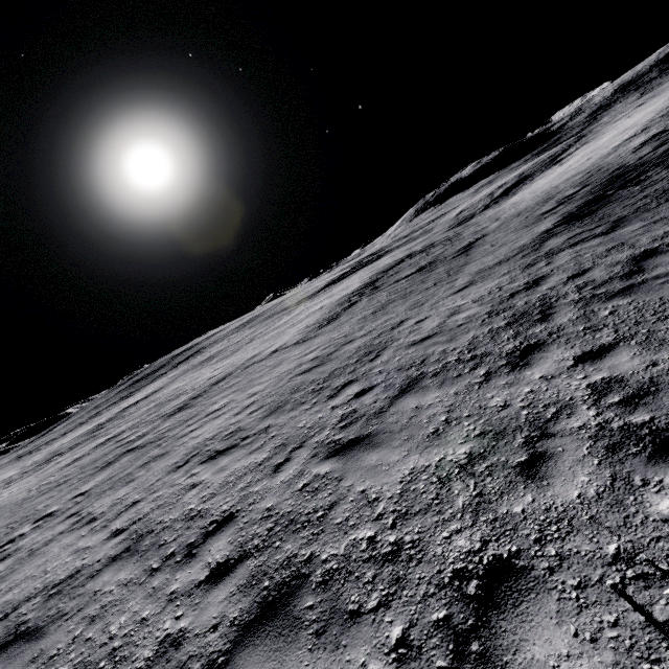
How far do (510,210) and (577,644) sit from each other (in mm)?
23585

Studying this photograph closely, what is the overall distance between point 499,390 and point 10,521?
689 inches

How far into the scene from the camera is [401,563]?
10.5 ft

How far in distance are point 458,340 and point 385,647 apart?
19.7 ft

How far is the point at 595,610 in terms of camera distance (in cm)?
224

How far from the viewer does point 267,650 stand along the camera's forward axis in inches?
120

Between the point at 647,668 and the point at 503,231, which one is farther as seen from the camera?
the point at 503,231

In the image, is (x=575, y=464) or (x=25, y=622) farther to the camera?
(x=25, y=622)

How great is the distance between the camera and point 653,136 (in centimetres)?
1667

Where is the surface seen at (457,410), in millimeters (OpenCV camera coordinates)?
(1872, 1155, 5098)

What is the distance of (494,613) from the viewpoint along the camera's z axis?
2490mm

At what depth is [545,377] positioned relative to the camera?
15.9 ft

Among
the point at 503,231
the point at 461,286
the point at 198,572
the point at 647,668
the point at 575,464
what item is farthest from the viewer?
the point at 503,231

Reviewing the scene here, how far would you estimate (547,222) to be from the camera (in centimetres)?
1441

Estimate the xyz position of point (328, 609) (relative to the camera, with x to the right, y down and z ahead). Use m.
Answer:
(-0.05, 2.57, 3.12)

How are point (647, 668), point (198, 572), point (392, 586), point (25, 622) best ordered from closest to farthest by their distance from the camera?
point (647, 668) < point (392, 586) < point (198, 572) < point (25, 622)

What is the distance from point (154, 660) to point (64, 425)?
7192 centimetres

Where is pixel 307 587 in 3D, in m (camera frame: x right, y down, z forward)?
(-0.27, 2.61, 3.44)

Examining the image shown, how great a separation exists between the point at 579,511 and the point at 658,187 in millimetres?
13381

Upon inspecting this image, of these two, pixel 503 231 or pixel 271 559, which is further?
pixel 503 231

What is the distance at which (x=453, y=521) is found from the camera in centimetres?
336

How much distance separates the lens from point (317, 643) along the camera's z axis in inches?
114

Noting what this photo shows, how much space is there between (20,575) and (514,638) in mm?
9976
